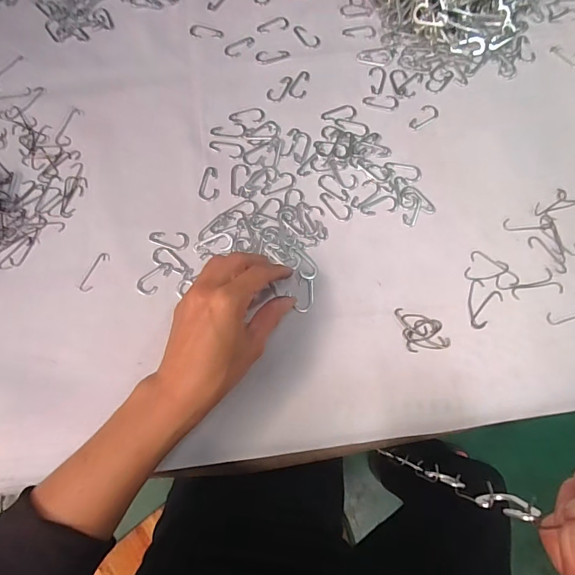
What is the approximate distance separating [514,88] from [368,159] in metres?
0.183

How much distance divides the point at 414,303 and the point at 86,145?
0.359 m

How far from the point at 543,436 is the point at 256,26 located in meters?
1.244

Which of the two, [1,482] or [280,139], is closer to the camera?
[1,482]

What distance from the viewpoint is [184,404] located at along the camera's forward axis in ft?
0.858

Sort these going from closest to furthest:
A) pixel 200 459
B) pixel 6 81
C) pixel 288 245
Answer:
pixel 200 459, pixel 288 245, pixel 6 81

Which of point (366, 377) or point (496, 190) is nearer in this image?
point (366, 377)

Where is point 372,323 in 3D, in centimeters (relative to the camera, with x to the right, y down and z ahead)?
(7.5, 3.1, 35.3)

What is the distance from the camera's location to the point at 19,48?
1.442ft

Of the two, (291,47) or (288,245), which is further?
(291,47)

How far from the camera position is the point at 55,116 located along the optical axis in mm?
416

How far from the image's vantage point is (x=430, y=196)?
38.7 centimetres

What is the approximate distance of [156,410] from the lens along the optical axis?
26.0 centimetres

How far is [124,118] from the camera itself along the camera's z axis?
41.7 centimetres

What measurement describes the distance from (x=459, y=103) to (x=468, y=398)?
0.299 meters

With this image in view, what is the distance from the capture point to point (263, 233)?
0.376 m

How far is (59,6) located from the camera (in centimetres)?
45.8

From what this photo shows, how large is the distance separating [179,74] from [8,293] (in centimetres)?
28.1

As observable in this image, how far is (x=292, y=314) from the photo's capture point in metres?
0.353

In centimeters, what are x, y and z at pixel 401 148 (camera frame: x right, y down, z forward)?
(11.5, -14.0, 40.3)

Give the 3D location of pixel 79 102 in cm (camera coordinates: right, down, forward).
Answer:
(-21.8, -19.4, 42.0)

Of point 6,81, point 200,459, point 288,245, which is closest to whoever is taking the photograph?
point 200,459

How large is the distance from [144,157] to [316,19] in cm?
25.0
